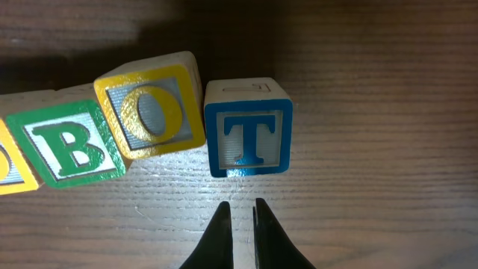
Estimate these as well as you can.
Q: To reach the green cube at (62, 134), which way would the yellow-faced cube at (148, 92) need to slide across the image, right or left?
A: left
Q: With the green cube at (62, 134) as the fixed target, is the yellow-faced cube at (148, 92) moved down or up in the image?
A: down
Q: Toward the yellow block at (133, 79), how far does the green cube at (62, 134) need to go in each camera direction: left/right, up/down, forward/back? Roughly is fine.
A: right 1 inch, up 1 inch and back 0 inches
